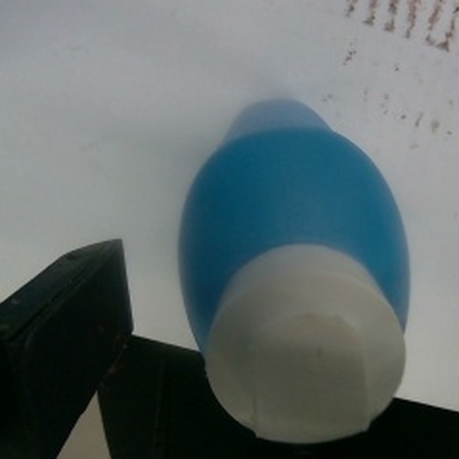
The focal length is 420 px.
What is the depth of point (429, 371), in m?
0.298
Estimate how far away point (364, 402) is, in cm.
6.1
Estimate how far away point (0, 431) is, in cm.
6.2
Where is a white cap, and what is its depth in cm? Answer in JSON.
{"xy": [305, 349], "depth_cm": 5.7}
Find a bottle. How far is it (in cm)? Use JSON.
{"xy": [295, 253], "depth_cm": 7.3}
